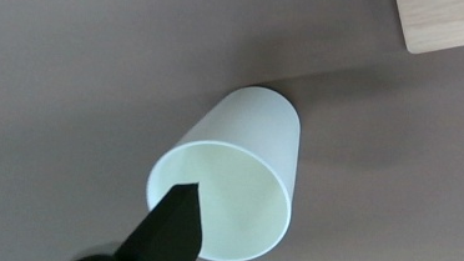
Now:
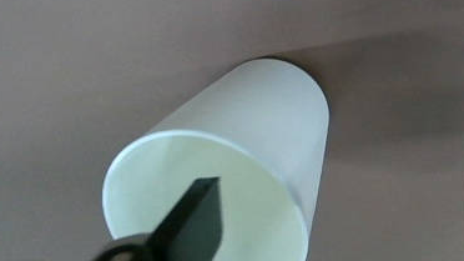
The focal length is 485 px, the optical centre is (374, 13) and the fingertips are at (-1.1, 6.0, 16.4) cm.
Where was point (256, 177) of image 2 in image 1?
[256, 172]
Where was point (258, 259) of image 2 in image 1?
[252, 229]
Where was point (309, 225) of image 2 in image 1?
[290, 205]
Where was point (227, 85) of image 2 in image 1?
[228, 106]
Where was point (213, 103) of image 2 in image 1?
[222, 120]
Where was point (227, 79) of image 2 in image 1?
[227, 102]
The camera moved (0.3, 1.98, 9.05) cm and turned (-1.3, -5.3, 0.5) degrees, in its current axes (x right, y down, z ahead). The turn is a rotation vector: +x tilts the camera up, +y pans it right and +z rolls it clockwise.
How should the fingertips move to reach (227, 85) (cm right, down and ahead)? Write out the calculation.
In image 1: (228, 106)
Lens distortion: small
With the camera's turn undone = (228, 106) rotated by (1.3, 5.3, -0.5) degrees = (277, 94)
Disparity in x = 277 - 227 = 50 px
Pixels from centre = 277 - 374 = -97 px
Depth = (focal length * move right - pixels from centre * move ahead) / disparity = (485 * 0.3 - (-97) * 9.05) / 50 = (145.5 - (-877.85)) / 50 = 1023.35 / 50 = 20.5 cm
Right of the camera = (x - centre x) * depth / focal length = (227 - 374) * 20.5 / 485 = -6.2 cm
Down from the camera = (y - centre y) * depth / focal length = (85 - 13) * 20.5 / 485 = 3.0 cm
Offset = (right, down, depth) - fingertips = (-6.2, 3.0, 20.5) - (-1.1, 6.0, 16.4) = (-5.1, -3.0, 4.1) cm
Would the fingertips close on that exact spot? no
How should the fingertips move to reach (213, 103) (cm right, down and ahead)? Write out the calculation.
In image 1: (222, 120)
Lens distortion: small
With the camera's turn undone = (222, 120) rotated by (1.3, 5.3, -0.5) degrees = (271, 107)
Disparity in x = 271 - 213 = 58 px
Pixels from centre = 271 - 374 = -103 px
Depth = (focal length * move right - pixels from centre * move ahead) / disparity = (485 * 0.3 - (-103) * 9.05) / 58 = (145.5 - (-932.15)) / 58 = 1077.65 / 58 = 18.6 cm
Right of the camera = (x - centre x) * depth / focal length = (213 - 374) * 18.6 / 485 = -6.2 cm
Down from the camera = (y - centre y) * depth / focal length = (103 - 13) * 18.6 / 485 = 3.5 cm
Offset = (right, down, depth) - fingertips = (-6.2, 3.5, 18.6) - (-1.1, 6.0, 16.4) = (-5.1, -2.5, 2.2) cm
Would the fingertips close on that exact spot? no
